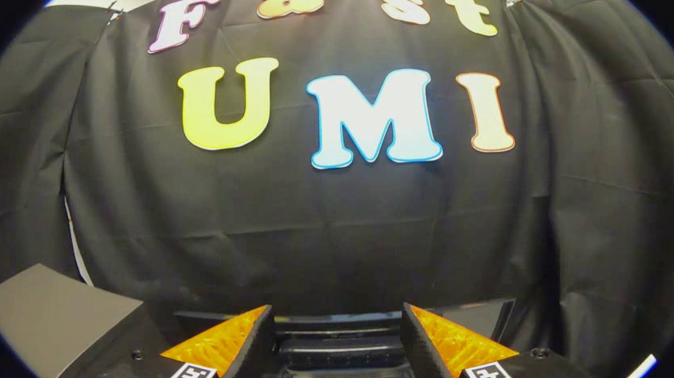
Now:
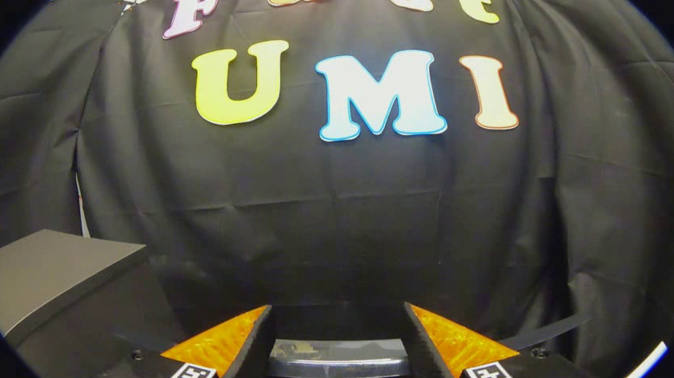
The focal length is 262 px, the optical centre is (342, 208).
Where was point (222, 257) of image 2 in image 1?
[217, 284]
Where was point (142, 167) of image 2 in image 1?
[130, 192]
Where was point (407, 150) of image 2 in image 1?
[402, 177]
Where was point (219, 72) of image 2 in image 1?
[206, 92]
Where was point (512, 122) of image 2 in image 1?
[508, 144]
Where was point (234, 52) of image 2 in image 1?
[221, 70]
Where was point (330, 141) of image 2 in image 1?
[323, 168]
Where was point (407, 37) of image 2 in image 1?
[402, 53]
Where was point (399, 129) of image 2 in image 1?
[393, 155]
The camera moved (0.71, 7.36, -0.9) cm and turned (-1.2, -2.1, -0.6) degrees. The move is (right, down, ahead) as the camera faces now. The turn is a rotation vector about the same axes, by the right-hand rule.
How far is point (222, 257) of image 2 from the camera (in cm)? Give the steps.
Same point in image 1: (217, 284)
Lens distortion: too large to triangulate
Depth by eye ≈ 74.9 cm
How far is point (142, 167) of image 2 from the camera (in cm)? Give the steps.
Same point in image 1: (130, 192)
Lens distortion: too large to triangulate
Depth by eye ≈ 65.1 cm
